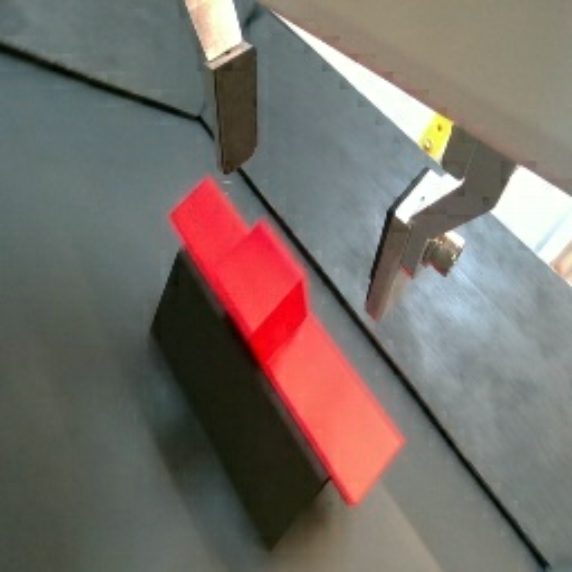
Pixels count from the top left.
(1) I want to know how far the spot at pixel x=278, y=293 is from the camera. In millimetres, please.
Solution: The depth is 148 mm.
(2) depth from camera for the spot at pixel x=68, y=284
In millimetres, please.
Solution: About 204 mm.
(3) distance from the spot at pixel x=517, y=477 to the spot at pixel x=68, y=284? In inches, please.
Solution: Roughly 15.2 in in a straight line.
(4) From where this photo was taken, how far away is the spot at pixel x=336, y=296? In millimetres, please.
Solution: 405 mm.
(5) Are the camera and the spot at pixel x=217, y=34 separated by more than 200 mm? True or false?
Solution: false
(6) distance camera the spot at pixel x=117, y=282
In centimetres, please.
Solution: Roughly 22.8 cm.
